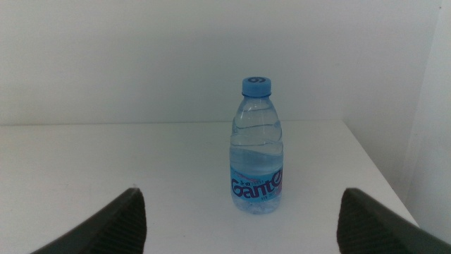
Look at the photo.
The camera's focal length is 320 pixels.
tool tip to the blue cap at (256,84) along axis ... 0.232 m.
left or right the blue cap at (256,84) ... Right.
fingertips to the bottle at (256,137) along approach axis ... 0.229 m.
